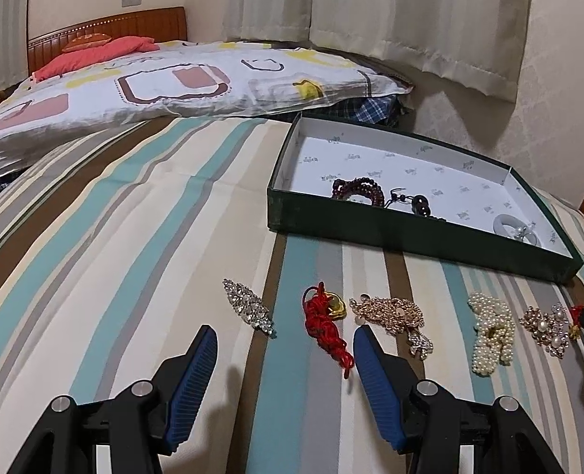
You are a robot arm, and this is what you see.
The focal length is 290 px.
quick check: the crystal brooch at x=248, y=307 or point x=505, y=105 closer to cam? The crystal brooch at x=248, y=307.
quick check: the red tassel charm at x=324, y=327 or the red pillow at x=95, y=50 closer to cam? The red tassel charm.
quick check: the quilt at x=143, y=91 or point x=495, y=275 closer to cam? Point x=495, y=275.
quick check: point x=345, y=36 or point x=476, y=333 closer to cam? Point x=476, y=333.
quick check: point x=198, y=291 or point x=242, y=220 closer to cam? Point x=198, y=291.
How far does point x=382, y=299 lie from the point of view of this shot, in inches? ~6.9in.
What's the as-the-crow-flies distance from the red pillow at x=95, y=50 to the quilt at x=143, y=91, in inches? ~63.5in.
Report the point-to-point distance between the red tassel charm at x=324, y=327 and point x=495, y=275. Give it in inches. ~6.8in.
